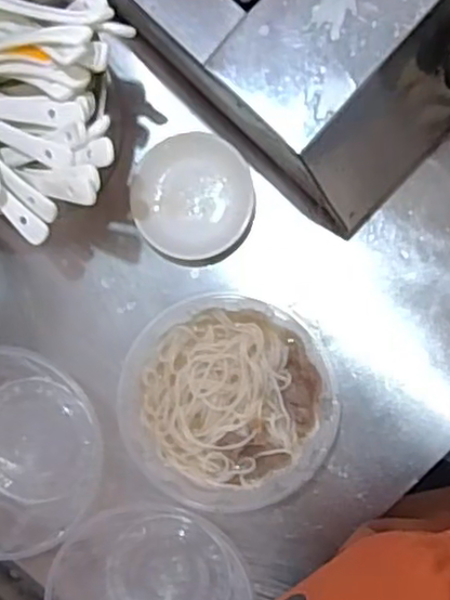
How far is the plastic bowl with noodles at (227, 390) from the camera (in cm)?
54.0
